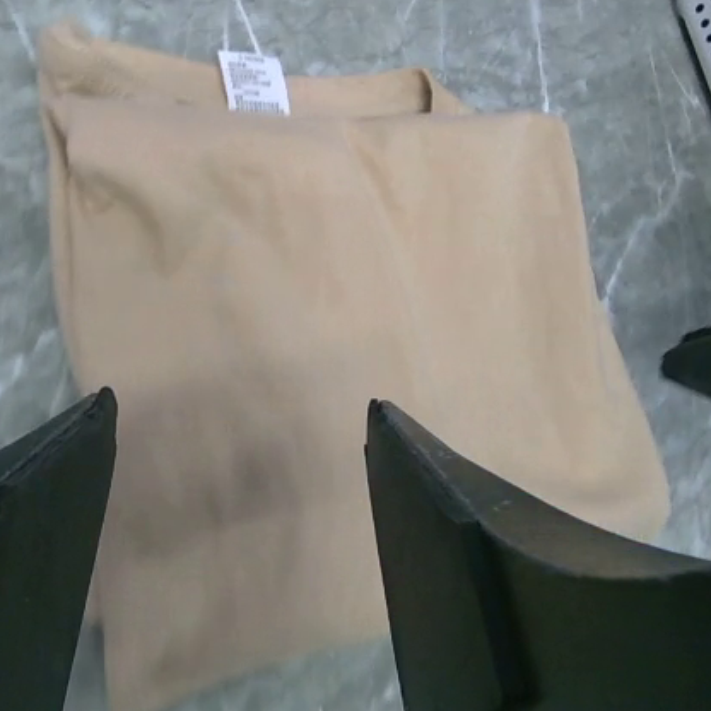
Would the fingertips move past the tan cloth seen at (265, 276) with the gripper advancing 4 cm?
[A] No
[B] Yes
A

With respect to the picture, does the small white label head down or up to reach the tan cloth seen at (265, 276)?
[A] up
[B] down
B

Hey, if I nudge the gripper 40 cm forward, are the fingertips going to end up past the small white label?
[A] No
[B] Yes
B

